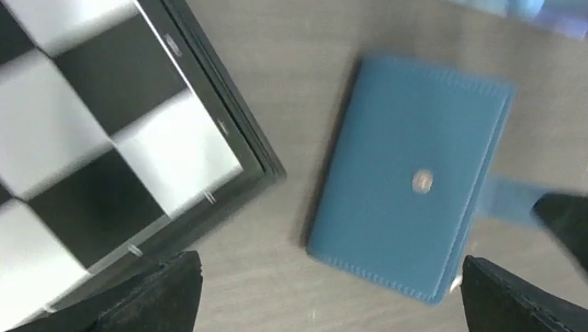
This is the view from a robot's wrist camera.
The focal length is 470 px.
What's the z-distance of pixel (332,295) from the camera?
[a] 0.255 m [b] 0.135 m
[a] 0.255 m
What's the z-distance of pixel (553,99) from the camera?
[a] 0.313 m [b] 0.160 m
[a] 0.313 m
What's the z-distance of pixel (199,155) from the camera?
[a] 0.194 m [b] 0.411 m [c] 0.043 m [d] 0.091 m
[a] 0.194 m
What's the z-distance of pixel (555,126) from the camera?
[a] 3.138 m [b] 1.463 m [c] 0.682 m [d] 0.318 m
[d] 0.318 m
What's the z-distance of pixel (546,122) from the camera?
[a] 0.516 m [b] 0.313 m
[b] 0.313 m
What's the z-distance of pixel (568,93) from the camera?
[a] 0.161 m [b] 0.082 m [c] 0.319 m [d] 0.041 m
[c] 0.319 m
